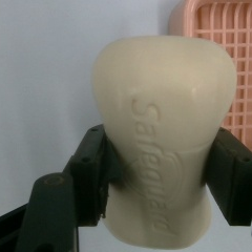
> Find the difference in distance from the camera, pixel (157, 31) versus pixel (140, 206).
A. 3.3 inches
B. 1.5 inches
A. 3.3 inches
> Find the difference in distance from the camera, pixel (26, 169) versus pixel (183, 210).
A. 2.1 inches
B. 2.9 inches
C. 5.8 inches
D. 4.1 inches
D. 4.1 inches
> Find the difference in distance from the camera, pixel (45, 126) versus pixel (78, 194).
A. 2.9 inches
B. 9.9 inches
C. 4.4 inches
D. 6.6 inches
C. 4.4 inches
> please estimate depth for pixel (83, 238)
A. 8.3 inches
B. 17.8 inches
A. 8.3 inches
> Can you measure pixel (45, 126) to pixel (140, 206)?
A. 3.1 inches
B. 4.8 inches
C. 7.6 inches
B. 4.8 inches
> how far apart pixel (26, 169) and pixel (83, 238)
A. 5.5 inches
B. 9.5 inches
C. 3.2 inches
C. 3.2 inches
